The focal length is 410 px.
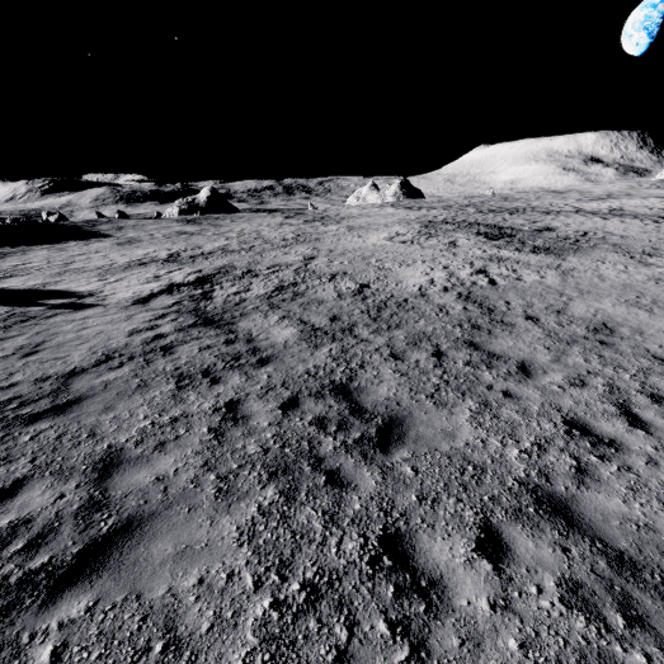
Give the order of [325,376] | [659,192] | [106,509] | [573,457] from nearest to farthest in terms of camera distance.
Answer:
[106,509], [573,457], [325,376], [659,192]

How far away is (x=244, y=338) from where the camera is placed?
11.2m

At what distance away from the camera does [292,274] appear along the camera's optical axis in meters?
20.0

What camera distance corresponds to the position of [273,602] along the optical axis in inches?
137

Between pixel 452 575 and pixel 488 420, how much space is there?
134 inches

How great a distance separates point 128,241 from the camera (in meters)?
39.1

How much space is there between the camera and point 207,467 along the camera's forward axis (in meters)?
5.44

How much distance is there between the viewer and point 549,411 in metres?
6.92

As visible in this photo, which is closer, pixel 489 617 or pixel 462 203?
pixel 489 617

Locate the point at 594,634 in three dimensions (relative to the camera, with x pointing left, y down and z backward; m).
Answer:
(-2.20, 2.54, -3.20)

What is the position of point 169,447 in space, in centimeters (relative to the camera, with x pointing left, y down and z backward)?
(241, 173, -594)

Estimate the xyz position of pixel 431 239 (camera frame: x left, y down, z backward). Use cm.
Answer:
(-718, -661, -2996)

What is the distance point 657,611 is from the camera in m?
3.41

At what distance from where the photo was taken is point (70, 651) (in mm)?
3062

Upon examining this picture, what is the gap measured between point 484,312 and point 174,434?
9.86 metres

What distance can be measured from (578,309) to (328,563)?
11.9m

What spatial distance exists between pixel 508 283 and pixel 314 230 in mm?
27238

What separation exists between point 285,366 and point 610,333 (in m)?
8.38

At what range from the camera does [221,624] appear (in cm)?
329

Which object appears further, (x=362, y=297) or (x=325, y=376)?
(x=362, y=297)

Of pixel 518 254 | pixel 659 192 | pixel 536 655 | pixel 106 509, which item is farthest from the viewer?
pixel 659 192

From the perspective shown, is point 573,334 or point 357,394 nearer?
point 357,394

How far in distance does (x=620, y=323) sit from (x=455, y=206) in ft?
199
